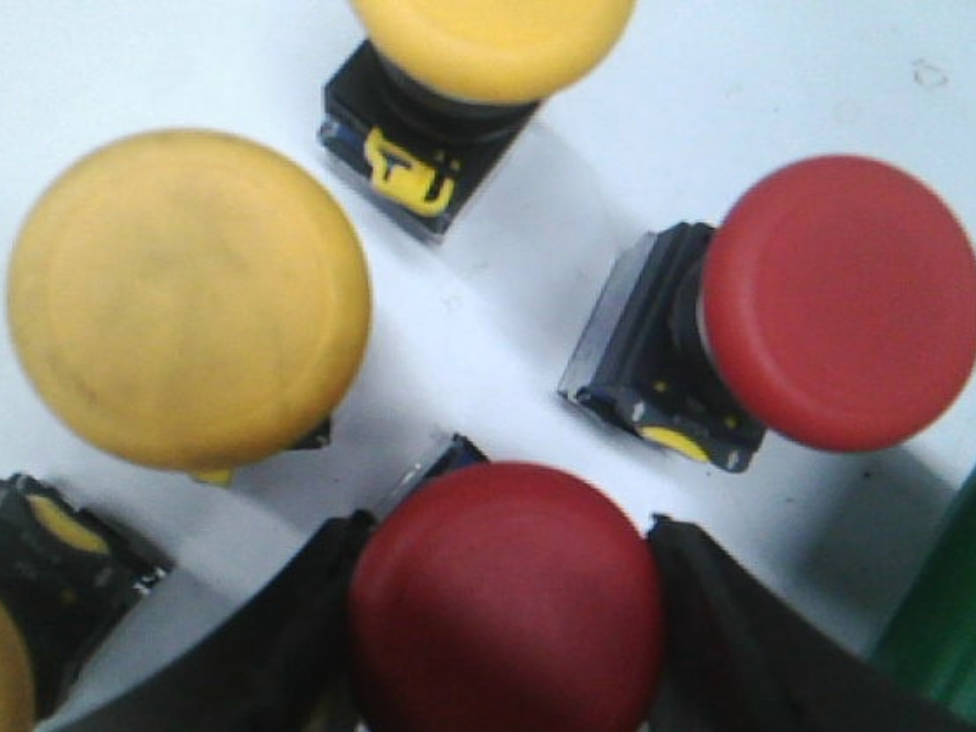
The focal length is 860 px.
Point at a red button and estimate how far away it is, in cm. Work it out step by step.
Location: (509, 594)
Endpoints: (353, 632), (661, 632)
Size in the image = 661 - 353 = 308 px
Actual size ~ 3.7 cm
Distance = focal length * actual size / size in the image = 860 * 3.7 / 308 = 10.3 cm
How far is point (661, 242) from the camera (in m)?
0.153
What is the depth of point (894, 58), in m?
0.200
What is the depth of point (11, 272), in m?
0.091
